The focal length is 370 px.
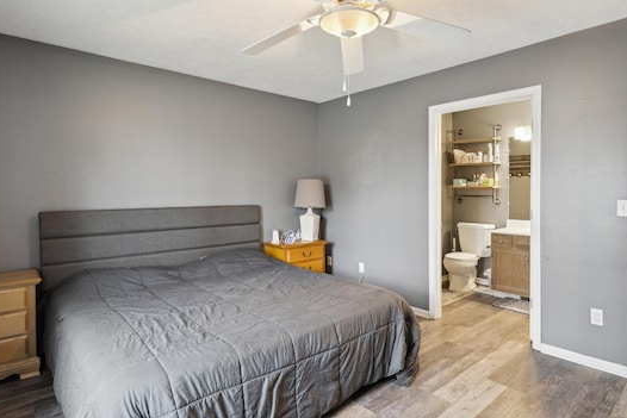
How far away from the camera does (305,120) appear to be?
15.5ft

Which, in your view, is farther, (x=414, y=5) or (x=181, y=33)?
(x=181, y=33)

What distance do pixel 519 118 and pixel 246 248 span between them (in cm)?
393

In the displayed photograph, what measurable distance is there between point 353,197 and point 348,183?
18cm

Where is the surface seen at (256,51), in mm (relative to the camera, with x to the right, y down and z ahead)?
(-343, -965, 2250)

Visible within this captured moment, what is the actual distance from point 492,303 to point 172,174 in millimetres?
3813

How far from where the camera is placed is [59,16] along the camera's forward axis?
2485mm

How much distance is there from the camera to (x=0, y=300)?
255 cm

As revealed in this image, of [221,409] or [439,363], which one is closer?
[221,409]

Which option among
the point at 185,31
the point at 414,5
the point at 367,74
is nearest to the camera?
the point at 414,5

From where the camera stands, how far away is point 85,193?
319cm

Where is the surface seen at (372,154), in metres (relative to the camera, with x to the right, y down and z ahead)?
(0.69, -0.63, 4.18)

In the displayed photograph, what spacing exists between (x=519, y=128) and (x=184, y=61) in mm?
4166

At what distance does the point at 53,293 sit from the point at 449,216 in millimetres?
4688

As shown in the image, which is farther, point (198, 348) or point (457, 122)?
point (457, 122)

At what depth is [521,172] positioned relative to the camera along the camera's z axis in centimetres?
478

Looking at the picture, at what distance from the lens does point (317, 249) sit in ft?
14.2

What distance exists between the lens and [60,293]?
2.71 meters

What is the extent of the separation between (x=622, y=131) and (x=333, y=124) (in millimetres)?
2969

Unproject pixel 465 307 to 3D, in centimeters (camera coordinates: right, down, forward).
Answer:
(172, 111, 404)

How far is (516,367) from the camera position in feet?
8.75

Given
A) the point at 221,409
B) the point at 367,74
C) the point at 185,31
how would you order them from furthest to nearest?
the point at 367,74 → the point at 185,31 → the point at 221,409

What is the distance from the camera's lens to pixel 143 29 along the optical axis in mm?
2667
